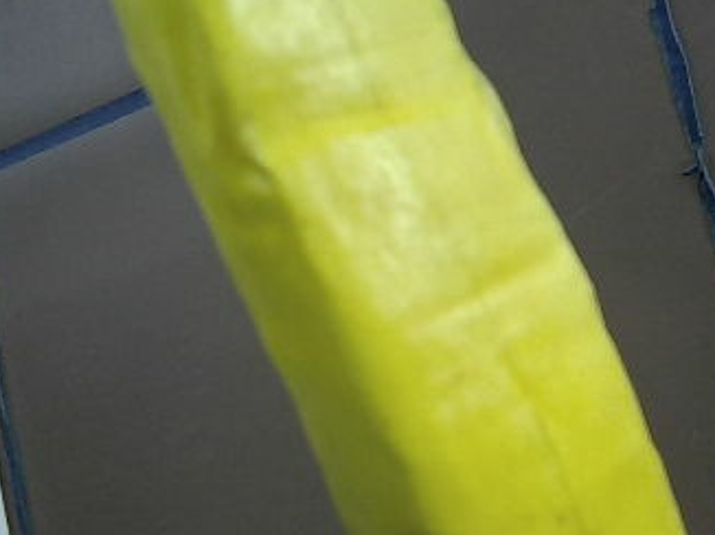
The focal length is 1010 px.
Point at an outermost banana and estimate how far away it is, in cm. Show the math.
Pixel: (413, 283)
Edge pixels: (248, 305), (530, 177)
Size in the image = √((530 - 248)² + (305 - 177)²) = 310 px
Real size ≈ 4.3 cm
Distance = focal length × real size / size in the image = 1010 × 4.3 / 310 = 14.0 cm
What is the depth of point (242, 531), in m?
0.476
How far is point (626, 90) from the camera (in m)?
0.390
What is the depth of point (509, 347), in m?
0.134
